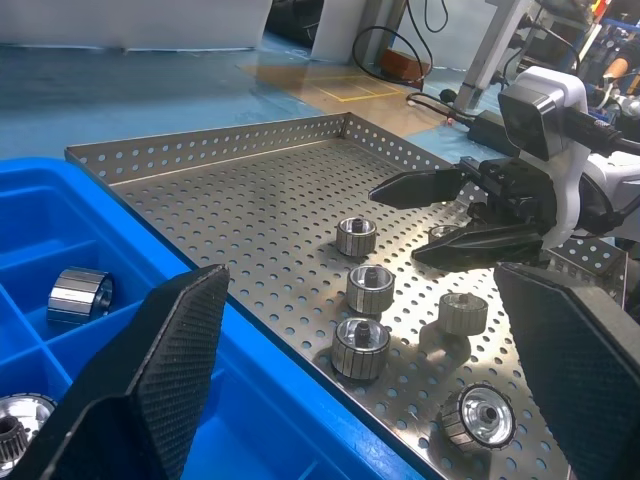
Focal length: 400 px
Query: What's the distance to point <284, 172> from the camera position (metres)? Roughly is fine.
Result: The depth is 0.47 m.
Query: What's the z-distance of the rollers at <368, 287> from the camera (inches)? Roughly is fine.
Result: Roughly 12 in from the viewpoint.
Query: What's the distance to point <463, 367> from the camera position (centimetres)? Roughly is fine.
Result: Close to 28 cm.
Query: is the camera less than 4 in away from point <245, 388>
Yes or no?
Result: No
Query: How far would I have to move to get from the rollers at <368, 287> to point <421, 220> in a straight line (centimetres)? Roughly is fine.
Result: Roughly 17 cm in a straight line.
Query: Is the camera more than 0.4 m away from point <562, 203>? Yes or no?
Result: No
